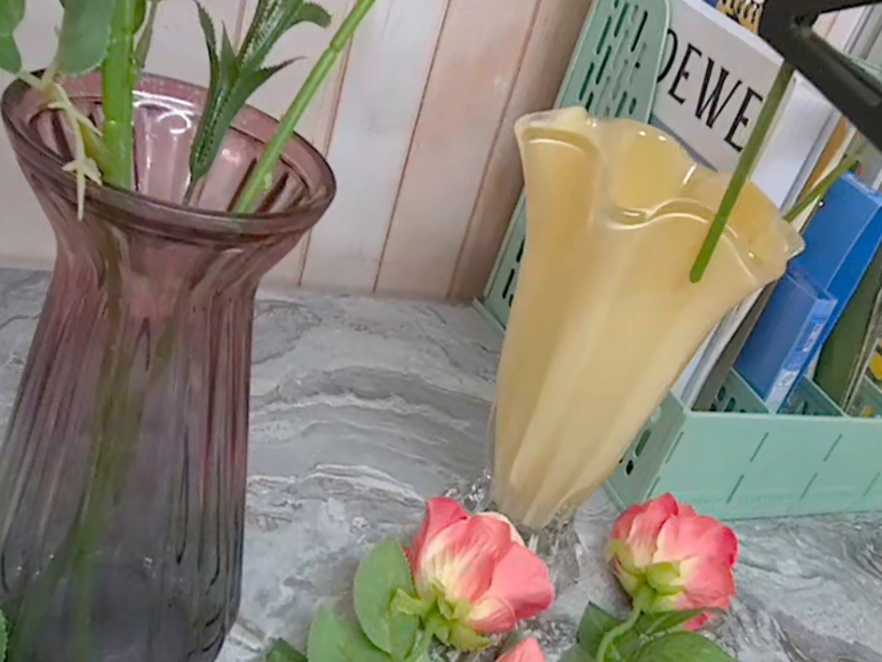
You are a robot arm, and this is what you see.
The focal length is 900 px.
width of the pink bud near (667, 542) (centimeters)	7.6
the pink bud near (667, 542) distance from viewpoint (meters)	0.507
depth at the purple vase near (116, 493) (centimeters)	31.0
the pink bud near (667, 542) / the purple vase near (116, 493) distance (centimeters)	29.3
